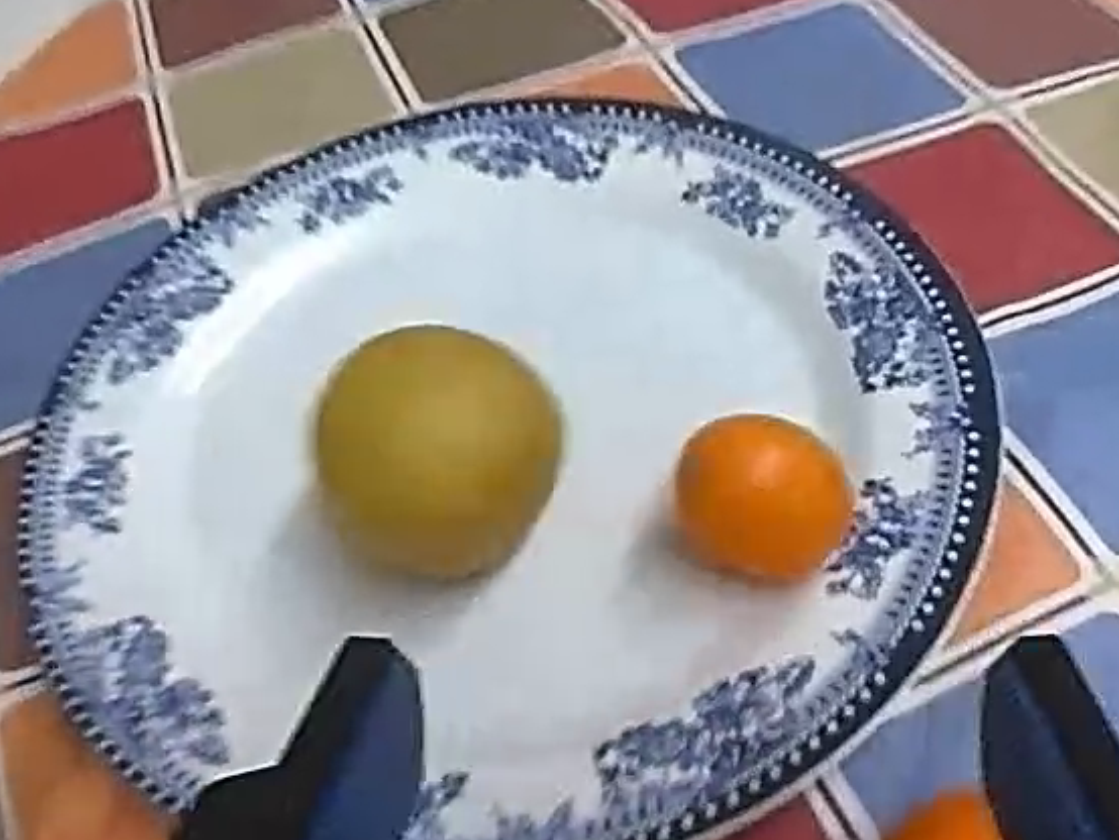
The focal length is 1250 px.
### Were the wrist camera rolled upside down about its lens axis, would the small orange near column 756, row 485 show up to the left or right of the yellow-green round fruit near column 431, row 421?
Left.

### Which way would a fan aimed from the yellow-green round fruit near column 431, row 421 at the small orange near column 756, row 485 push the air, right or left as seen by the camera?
Right.

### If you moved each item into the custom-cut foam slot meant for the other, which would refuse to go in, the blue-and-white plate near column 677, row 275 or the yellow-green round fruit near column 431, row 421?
The blue-and-white plate.

